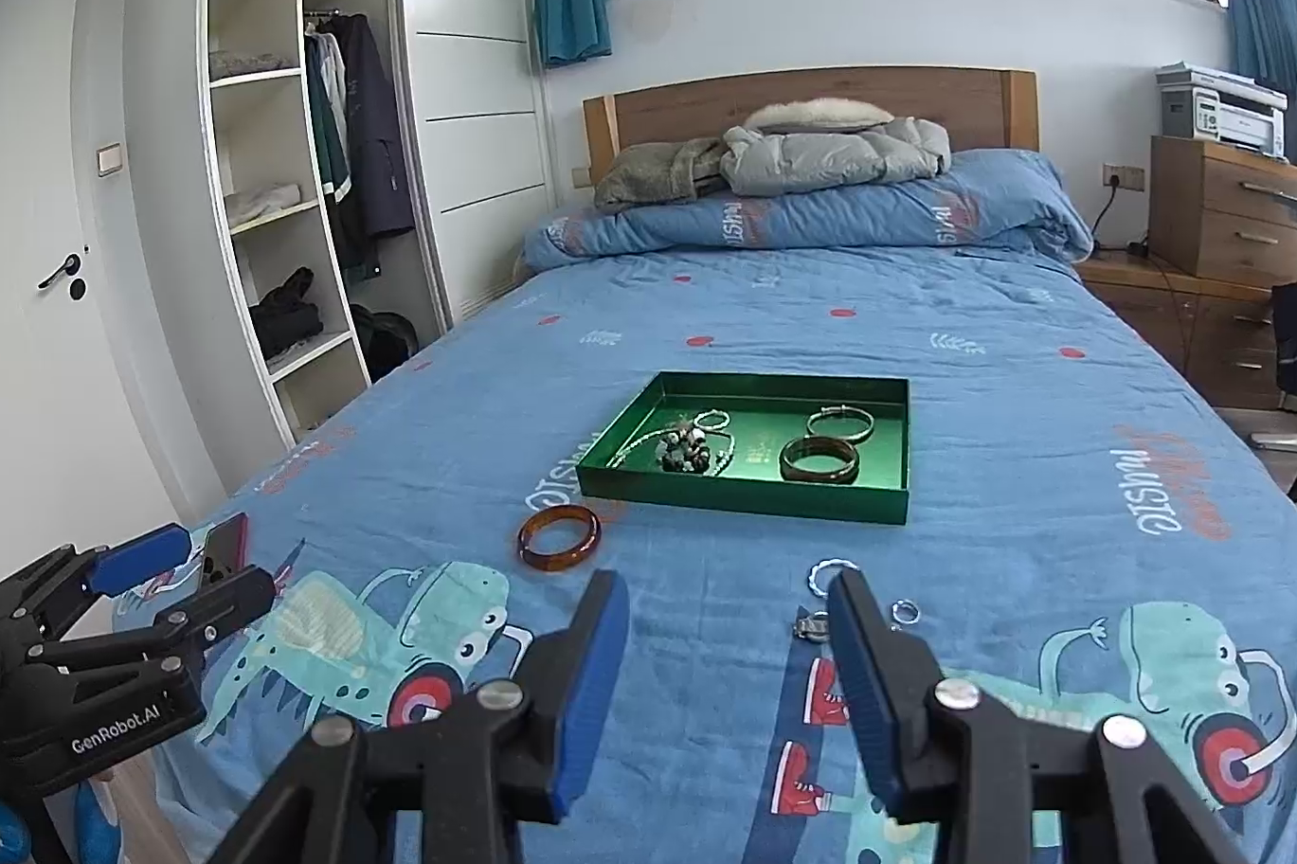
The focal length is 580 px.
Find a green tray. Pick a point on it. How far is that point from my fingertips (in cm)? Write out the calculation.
Where the fingertips would meet: pixel (733, 590), depth ≈ 12.9 cm
Green tray: pixel (738, 500), depth ≈ 49.6 cm
Ahead = object depth - fingertip depth = 49.6 - 12.9 = 36.7 cm
Right of the fingertips ≈ 0.7 cm
Down from the fingertips ≈ 2.4 cm
Distance = √(ahead² + right² + down²) = √(36.7² + 0.7² + 2.4²) = 36.8 cm
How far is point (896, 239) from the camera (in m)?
1.377
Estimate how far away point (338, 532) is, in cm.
53.5
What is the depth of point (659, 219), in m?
1.507
